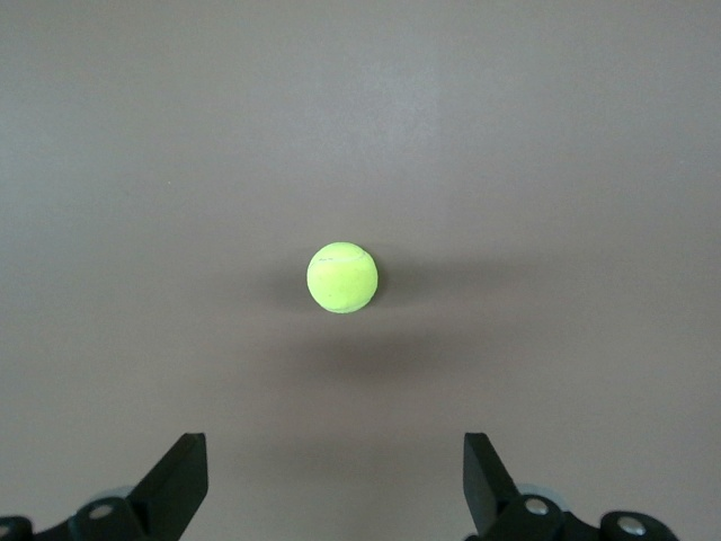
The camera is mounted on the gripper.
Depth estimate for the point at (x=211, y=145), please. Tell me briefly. 42.0 centimeters or so.
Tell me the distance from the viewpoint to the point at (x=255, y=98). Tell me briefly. 40.8 centimeters or so.
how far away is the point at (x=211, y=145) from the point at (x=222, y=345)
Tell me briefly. About 20.5 centimeters, straight-line.
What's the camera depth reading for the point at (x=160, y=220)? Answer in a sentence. I'd estimate 43.9 centimeters.
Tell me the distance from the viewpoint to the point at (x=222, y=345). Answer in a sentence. That's 46.5 centimeters.
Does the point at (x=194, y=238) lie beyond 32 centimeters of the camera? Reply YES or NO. YES
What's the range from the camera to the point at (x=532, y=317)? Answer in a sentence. The camera is 43.8 centimeters from the point at (x=532, y=317).
